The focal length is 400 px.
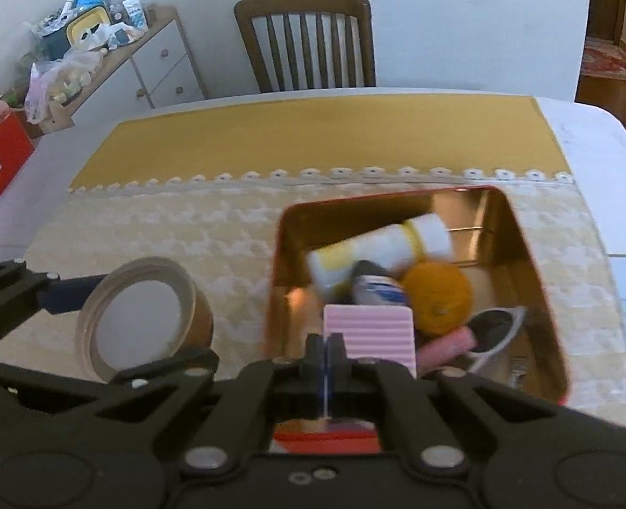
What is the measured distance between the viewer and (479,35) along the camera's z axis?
990 mm

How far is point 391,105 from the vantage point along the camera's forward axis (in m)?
0.492

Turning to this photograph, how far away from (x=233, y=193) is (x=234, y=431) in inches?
15.52

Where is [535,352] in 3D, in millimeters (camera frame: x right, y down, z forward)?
(158, 70, 249)

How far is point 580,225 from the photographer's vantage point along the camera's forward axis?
32.1 centimetres

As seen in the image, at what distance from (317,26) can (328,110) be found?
0.685 metres

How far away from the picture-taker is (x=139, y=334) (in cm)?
17.7

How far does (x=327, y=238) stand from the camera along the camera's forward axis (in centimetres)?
34.0

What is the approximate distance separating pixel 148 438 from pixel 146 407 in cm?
1.8

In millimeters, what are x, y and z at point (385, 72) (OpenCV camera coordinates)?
(227, -571, 1156)

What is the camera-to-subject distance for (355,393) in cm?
9.2

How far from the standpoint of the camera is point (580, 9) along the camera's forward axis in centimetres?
82.8

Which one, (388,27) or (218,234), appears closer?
(218,234)

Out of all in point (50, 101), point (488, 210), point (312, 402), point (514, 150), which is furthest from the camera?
point (50, 101)

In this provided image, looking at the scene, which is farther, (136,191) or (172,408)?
(136,191)

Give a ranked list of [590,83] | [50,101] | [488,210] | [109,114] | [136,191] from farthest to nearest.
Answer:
[590,83] → [109,114] → [50,101] → [136,191] → [488,210]

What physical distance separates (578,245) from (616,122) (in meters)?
0.262

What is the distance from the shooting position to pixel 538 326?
0.781 ft

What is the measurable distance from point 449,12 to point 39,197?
1119 millimetres

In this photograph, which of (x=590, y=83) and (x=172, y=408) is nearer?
(x=172, y=408)

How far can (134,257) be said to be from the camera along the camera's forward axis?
406 mm

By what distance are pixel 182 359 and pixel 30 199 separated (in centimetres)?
59.7

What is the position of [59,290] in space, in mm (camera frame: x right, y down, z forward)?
(-133, 19, 180)
